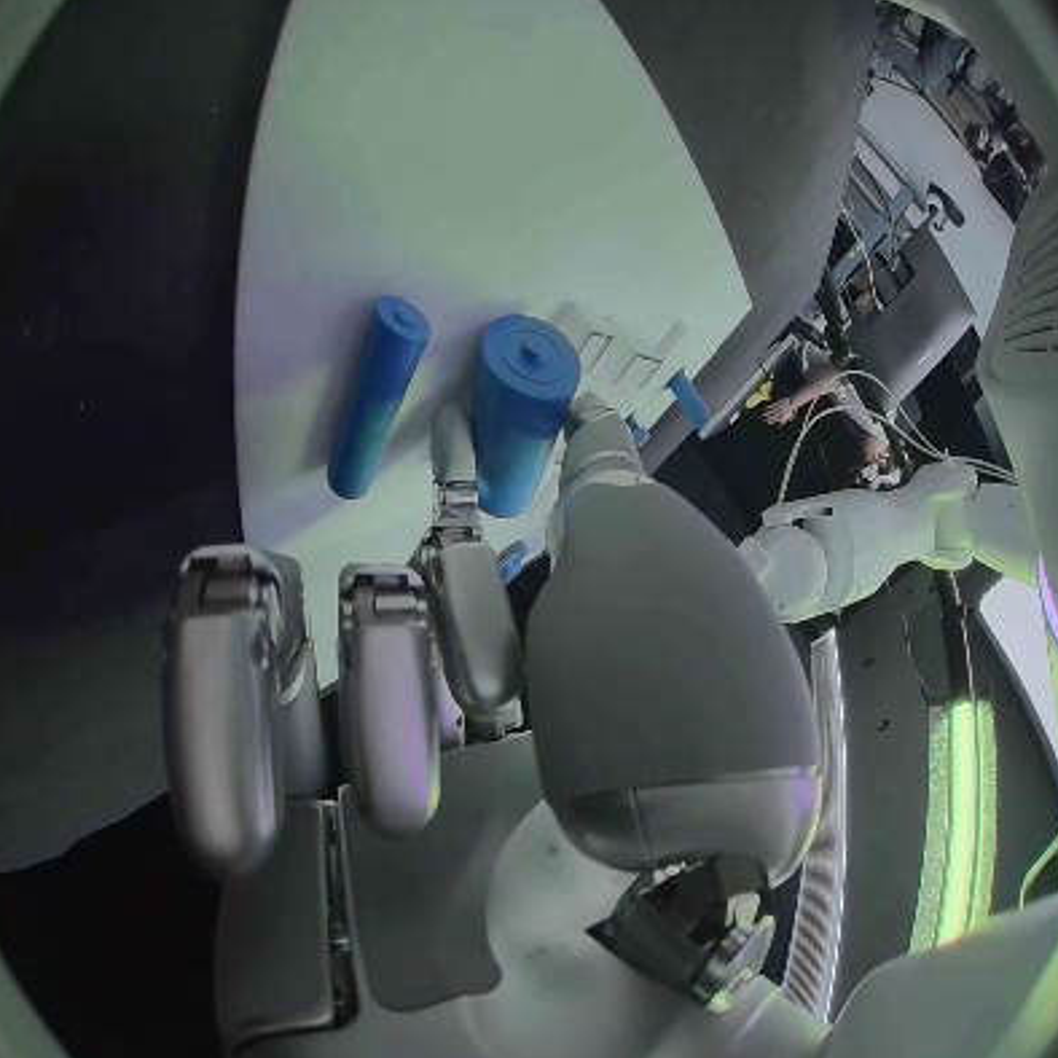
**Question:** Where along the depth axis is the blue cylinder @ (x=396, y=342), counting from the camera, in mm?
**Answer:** About 72 millimetres

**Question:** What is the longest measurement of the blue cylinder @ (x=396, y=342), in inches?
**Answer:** About 1.9 inches

